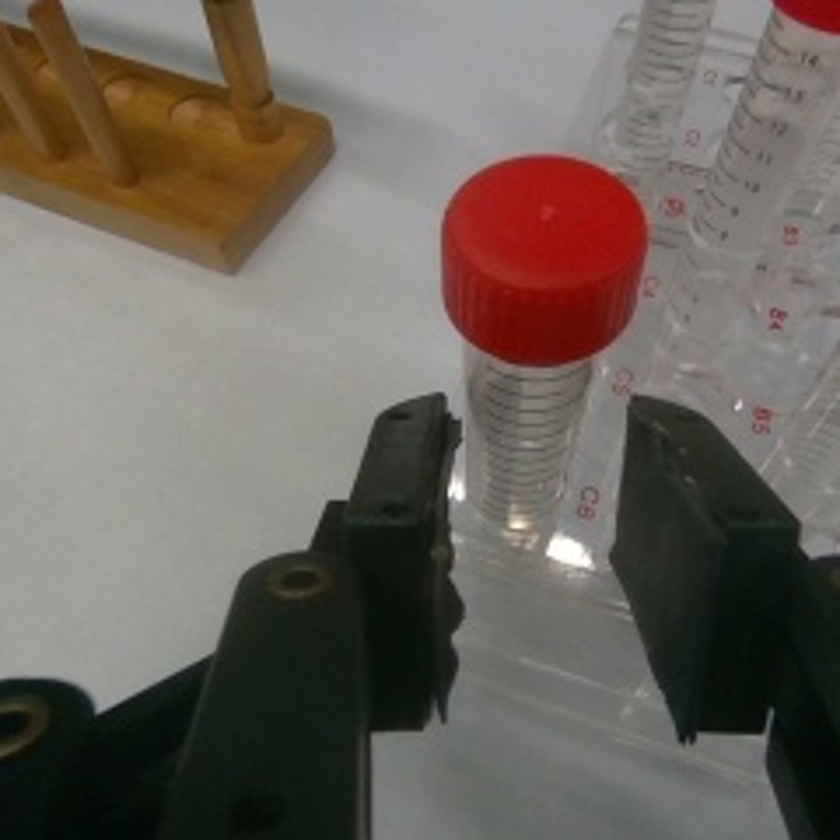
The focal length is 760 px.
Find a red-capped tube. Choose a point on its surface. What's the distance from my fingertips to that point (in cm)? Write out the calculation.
Where the fingertips would meet: pixel (520, 463), depth ≈ 11.2 cm
Red-capped tube: pixel (526, 411), depth ≈ 7.3 cm
Forward = object depth − fingertip depth = 7.3 − 11.2 = -3.9 cm
Right of the fingertips ≈ -0.2 cm
Down from the fingertips ≈ -0.7 cm
Straight-line distance = √(forward² + right² + down²) = √((-3.9)² + (-0.2)² + (-0.7)²) = 4.0 cm
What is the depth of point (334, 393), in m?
0.218
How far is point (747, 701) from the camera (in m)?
0.077
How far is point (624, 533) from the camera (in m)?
0.098
